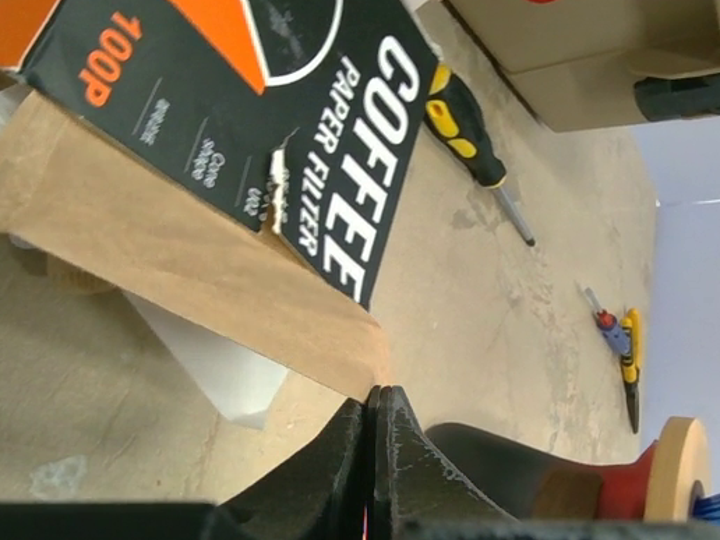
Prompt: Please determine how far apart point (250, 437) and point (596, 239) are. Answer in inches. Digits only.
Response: 20.1

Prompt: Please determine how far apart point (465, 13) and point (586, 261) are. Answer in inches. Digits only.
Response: 12.6

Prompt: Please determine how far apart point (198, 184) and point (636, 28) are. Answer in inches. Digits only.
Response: 12.2

